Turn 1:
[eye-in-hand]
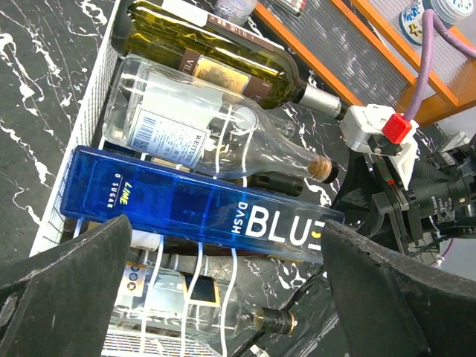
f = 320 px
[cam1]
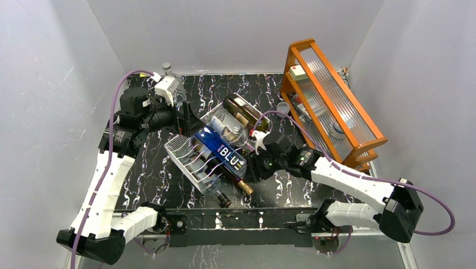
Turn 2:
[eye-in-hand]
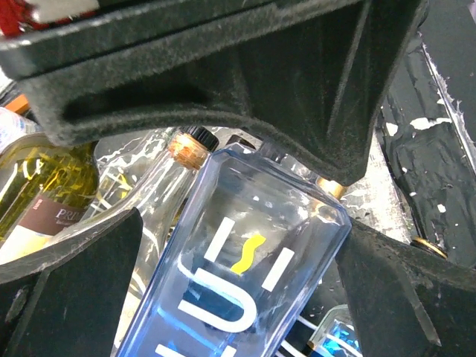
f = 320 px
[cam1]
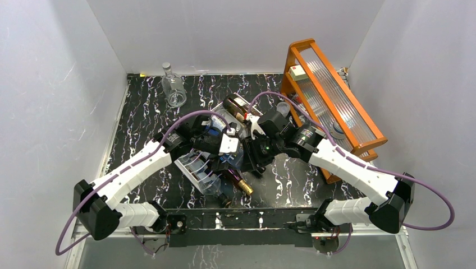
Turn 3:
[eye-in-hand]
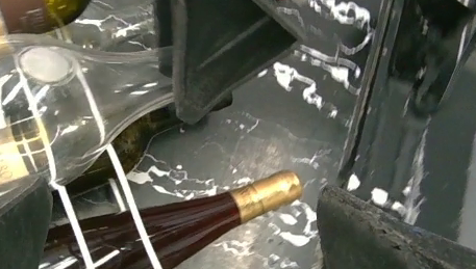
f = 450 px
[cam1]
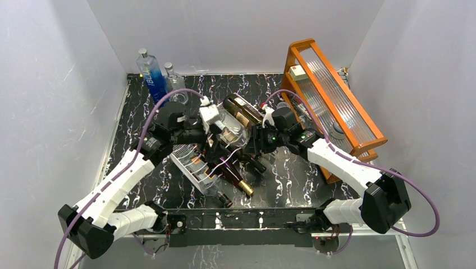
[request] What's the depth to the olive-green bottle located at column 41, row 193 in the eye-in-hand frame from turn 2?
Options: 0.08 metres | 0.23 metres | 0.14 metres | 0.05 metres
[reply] 0.23 metres
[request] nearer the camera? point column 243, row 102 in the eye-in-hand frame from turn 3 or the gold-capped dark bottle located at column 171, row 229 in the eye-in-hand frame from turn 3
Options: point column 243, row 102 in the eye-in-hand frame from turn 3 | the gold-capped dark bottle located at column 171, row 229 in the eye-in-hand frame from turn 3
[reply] the gold-capped dark bottle located at column 171, row 229 in the eye-in-hand frame from turn 3
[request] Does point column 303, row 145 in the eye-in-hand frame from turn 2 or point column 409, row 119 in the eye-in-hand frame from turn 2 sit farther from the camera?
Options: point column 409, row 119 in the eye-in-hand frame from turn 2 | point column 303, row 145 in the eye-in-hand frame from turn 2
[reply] point column 409, row 119 in the eye-in-hand frame from turn 2
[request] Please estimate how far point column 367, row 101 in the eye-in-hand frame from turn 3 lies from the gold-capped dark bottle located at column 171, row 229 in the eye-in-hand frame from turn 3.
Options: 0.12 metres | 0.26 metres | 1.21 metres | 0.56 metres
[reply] 0.26 metres
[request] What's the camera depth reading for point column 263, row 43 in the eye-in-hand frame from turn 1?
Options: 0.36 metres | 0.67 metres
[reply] 0.36 metres
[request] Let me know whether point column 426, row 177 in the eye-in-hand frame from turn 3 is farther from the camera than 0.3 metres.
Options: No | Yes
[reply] Yes
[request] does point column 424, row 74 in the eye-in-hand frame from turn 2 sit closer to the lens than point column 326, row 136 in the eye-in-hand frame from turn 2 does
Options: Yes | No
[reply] No
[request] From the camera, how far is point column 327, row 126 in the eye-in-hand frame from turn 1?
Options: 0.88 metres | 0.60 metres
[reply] 0.60 metres
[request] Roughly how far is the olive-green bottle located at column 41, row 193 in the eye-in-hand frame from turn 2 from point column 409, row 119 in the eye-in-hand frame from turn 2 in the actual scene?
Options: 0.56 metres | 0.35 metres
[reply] 0.35 metres
